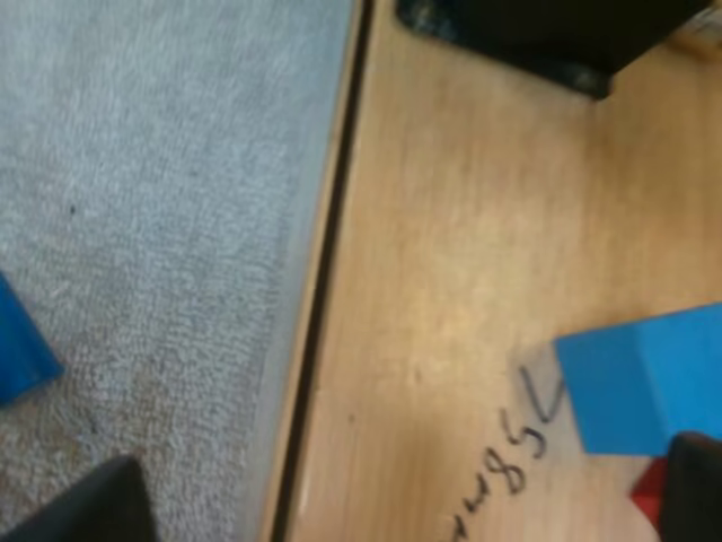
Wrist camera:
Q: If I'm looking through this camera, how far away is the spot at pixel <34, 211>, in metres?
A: 0.180 metres.
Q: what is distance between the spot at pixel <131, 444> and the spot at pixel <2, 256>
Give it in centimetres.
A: 5.7 centimetres.
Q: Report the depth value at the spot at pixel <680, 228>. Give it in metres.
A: 0.252 metres.
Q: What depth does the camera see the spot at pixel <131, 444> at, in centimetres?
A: 17.5 centimetres.
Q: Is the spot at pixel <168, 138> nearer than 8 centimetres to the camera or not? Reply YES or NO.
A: NO.
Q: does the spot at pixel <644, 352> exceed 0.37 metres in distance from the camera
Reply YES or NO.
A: NO.
